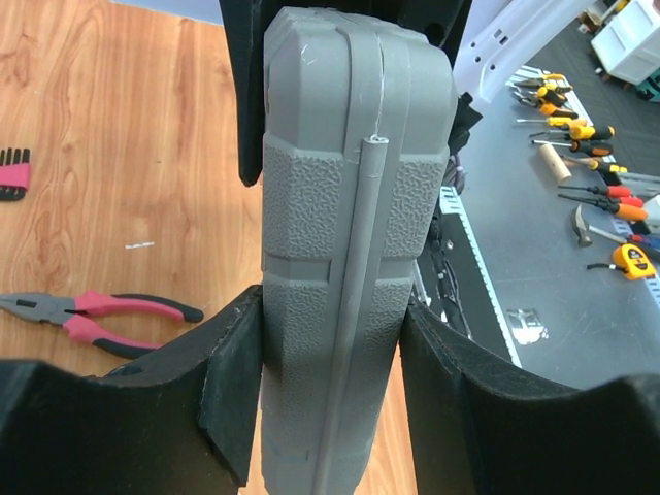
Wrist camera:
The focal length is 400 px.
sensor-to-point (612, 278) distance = 63.5 cm
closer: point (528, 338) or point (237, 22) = point (237, 22)
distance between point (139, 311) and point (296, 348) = 29.5 cm
